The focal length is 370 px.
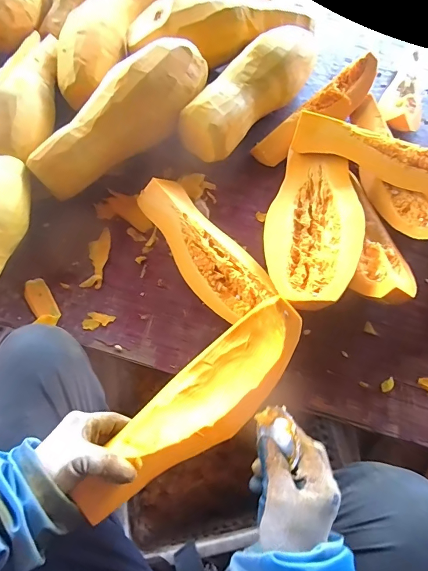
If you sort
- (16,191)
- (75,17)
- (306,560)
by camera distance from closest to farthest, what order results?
(306,560) < (16,191) < (75,17)

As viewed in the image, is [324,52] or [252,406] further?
[324,52]

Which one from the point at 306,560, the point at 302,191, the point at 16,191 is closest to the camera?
the point at 306,560

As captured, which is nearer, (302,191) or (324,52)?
(302,191)

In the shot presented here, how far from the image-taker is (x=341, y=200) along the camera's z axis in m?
0.613

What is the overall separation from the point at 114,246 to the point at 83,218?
78 mm

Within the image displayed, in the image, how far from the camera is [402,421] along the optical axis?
1.789 feet

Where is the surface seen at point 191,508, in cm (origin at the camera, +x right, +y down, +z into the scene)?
(-4.2, 40.9, 68.7)

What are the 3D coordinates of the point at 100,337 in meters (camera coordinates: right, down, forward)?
(-0.172, 0.079, 0.571)

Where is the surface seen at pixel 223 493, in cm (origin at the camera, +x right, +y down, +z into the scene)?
(1.6, 37.3, 67.0)

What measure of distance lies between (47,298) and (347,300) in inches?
18.78

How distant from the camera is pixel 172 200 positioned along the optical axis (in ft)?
1.988

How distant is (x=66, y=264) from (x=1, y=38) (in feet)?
1.630

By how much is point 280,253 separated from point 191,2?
51.9 centimetres

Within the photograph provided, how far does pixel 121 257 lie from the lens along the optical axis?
24.82 inches

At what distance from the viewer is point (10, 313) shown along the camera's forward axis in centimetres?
57.8

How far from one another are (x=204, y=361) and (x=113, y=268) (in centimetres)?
24.0

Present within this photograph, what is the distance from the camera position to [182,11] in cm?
69.8

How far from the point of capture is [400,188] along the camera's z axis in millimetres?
655

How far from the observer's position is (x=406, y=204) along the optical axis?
25.06 inches

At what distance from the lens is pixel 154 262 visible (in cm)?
63.0

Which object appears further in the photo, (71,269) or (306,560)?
(71,269)

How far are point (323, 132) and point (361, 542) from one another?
1.933 feet
